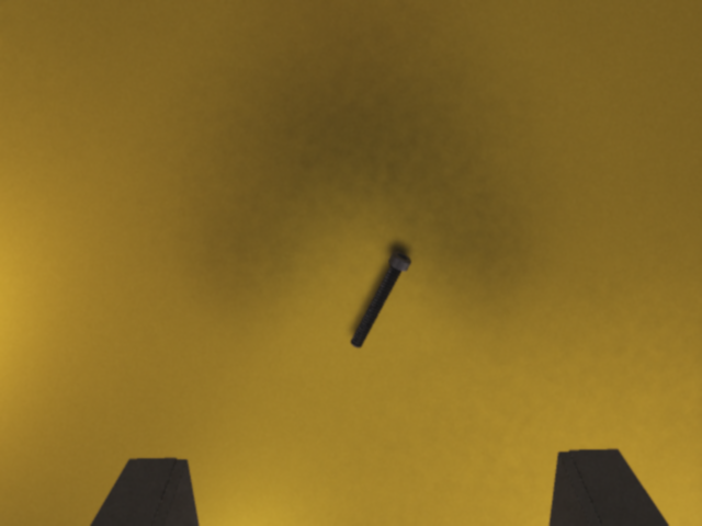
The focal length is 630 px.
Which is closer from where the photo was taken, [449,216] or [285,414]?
[449,216]

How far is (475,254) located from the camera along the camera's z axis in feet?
0.46

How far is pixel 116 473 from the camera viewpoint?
16.5cm

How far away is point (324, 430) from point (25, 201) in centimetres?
8.6

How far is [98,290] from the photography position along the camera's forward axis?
0.14 metres

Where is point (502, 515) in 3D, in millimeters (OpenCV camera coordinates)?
(41, 68, 170)

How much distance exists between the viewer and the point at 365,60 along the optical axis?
122 millimetres

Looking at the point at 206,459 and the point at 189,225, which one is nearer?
the point at 189,225

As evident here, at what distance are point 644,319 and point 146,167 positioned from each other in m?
0.12

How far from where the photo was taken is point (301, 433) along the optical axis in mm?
159

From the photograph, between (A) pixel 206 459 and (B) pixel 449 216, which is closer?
(B) pixel 449 216

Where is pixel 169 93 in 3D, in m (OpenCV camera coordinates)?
(-0.036, -0.033, 0.125)

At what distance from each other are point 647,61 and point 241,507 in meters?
0.14

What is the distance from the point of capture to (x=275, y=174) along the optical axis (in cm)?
13.1

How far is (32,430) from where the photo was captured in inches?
6.26

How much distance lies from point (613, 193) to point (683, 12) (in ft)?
0.12

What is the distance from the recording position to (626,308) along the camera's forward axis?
0.14m
